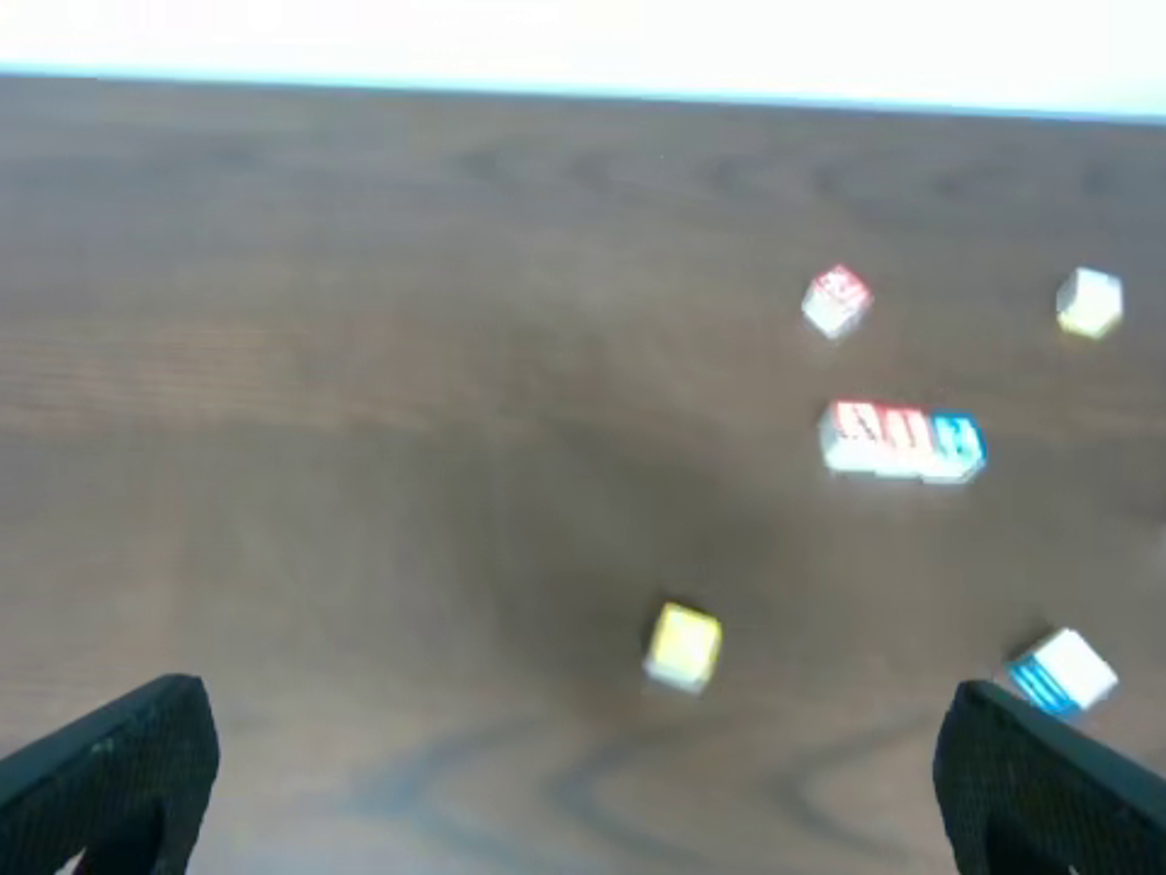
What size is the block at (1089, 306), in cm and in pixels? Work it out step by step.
Actual span ≈ 5.0 cm
Opposite edges: (1089, 268), (1089, 336)
Apparent span = 336 - 268 = 68 px
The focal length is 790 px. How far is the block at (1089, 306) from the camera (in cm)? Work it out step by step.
Depth = focal length * actual span / apparent span = 790 * 5.0 / 68 = 58.1 cm
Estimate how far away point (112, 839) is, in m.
0.078
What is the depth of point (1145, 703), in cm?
44.4
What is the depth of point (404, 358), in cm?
53.0
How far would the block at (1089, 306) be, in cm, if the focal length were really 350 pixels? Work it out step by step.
Depth = focal length * actual span / apparent span = 350 * 5.0 / 68 = 25.7 cm
